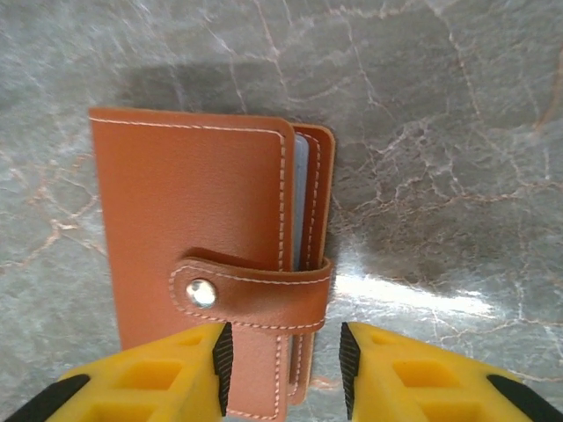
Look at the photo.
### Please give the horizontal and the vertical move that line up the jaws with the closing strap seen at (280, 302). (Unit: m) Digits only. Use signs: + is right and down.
[-0.002, -0.003]

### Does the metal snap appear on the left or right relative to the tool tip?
left

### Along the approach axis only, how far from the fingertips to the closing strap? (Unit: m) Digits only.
0.010

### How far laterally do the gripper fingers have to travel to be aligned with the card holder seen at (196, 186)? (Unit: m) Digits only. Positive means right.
-0.026

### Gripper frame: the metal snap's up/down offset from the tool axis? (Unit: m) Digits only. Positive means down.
-0.005

